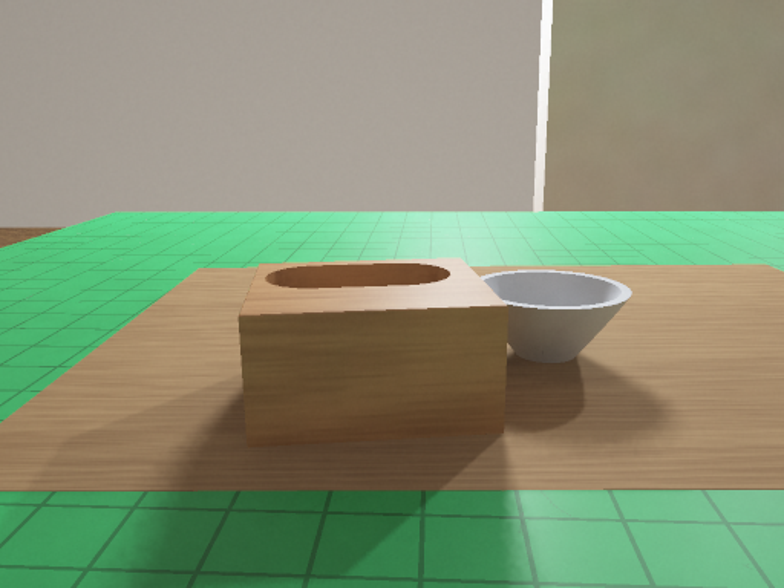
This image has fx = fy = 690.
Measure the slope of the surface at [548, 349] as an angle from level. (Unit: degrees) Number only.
53
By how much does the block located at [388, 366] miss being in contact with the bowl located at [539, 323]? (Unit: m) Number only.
0.006
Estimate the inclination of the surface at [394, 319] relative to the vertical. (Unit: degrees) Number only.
1
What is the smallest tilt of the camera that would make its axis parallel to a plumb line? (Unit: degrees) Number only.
75
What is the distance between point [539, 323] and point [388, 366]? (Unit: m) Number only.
0.101
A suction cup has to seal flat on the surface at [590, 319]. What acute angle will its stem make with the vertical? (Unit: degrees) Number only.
56
